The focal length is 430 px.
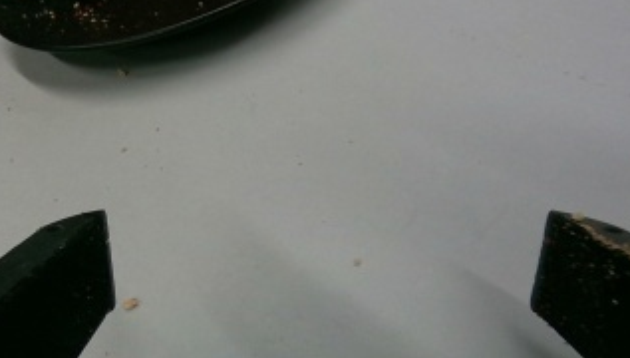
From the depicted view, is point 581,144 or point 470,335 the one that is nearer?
point 470,335

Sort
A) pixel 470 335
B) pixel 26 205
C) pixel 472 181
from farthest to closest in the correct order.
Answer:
pixel 26 205, pixel 472 181, pixel 470 335

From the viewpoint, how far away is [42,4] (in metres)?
0.23

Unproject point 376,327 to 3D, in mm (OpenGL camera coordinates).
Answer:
(16, -38, -113)

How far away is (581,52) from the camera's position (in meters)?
0.16

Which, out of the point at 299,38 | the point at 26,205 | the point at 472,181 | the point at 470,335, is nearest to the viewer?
the point at 470,335

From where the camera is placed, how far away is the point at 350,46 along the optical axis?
186mm

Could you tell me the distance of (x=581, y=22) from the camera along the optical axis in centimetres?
17.3

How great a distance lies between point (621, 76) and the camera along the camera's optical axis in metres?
0.15

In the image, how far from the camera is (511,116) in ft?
0.49

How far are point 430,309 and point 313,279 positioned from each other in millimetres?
32

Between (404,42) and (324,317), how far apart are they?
0.12 metres

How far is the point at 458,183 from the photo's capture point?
137 millimetres

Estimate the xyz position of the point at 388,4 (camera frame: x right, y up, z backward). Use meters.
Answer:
(0.033, 0.079, -0.200)

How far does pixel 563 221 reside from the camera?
8.0 centimetres

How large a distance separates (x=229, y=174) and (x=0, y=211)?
92 mm

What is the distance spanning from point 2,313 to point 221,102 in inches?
5.20

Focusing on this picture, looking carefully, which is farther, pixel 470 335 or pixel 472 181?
pixel 472 181

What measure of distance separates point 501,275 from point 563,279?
0.124 ft

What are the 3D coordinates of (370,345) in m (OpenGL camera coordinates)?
(0.014, -0.042, -0.110)

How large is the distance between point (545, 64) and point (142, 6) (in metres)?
0.19

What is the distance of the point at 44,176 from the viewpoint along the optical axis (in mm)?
165
